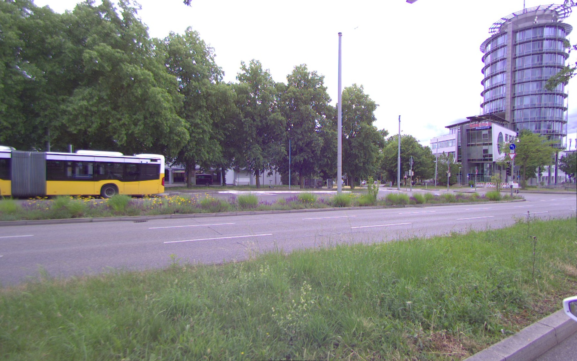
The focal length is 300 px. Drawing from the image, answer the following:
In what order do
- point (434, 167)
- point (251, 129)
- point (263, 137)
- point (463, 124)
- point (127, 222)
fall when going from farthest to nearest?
point (463, 124) → point (434, 167) → point (263, 137) → point (251, 129) → point (127, 222)

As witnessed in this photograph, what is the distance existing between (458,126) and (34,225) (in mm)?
81538

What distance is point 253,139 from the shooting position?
35012mm

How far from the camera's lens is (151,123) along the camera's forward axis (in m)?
24.3

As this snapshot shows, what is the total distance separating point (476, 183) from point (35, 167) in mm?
71313

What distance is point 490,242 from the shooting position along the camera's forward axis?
6023 mm

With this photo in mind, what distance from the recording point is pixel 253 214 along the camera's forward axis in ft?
45.6

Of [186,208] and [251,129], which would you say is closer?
[186,208]

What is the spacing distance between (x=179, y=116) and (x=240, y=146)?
15.8 metres

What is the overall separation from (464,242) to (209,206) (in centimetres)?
1123

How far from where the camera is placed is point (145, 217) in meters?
12.6

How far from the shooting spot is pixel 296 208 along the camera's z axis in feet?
53.6

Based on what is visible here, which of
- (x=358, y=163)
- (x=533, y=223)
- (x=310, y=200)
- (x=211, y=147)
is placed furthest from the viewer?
(x=358, y=163)

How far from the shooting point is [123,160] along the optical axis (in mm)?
20200

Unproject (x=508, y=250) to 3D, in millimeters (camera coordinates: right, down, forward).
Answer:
(3851, 1154, 5239)

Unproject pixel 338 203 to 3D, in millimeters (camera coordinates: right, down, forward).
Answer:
(2956, 1230, 18218)

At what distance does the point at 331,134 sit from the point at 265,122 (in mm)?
8394

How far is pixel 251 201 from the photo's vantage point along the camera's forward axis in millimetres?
15833

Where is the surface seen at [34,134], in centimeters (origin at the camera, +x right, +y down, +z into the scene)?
(-1888, -342, 2179)

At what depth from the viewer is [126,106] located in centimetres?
2253

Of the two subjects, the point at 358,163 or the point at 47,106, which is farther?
the point at 358,163

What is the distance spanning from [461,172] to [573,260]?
79.1m

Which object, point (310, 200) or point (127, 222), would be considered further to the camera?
point (310, 200)
